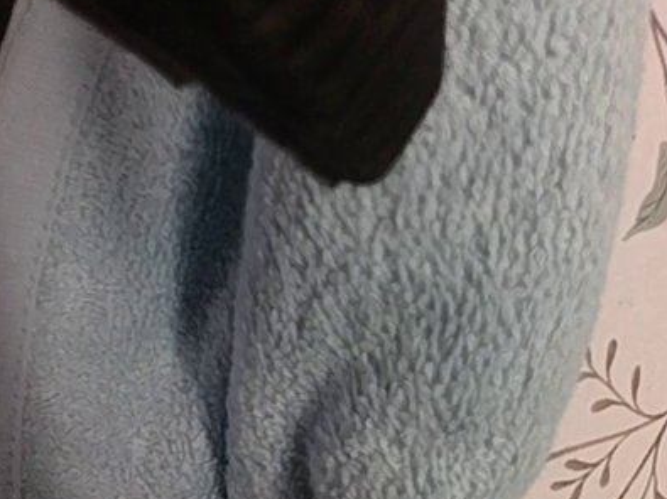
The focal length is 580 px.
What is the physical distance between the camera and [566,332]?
65 mm

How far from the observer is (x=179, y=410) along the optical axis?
0.106 meters

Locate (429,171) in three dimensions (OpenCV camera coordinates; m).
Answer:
(0.011, -0.009, 0.066)

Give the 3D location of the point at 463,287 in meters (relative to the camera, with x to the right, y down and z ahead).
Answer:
(0.015, 0.004, 0.066)

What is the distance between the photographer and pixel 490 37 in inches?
2.48

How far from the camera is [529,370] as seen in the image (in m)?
0.066

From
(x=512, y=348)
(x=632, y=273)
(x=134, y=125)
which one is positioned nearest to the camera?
(x=512, y=348)

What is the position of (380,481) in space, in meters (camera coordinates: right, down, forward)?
(0.006, 0.030, 0.071)

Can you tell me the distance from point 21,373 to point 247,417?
54mm

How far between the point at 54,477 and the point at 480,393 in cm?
9.0

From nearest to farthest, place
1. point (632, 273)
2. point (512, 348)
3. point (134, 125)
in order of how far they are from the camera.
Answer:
point (512, 348)
point (134, 125)
point (632, 273)

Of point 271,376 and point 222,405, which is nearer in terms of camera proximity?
point 271,376

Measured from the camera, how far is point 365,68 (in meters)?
0.038

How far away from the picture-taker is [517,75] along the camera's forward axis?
0.205ft

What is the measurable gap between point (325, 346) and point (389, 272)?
13 millimetres

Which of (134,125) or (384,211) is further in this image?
(134,125)

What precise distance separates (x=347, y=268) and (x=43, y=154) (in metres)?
0.068

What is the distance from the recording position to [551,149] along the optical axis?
6.3cm

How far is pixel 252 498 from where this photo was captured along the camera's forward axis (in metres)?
0.086

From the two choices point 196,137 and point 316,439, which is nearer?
point 316,439

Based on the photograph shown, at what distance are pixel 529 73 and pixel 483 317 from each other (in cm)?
2.9

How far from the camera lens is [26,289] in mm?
102
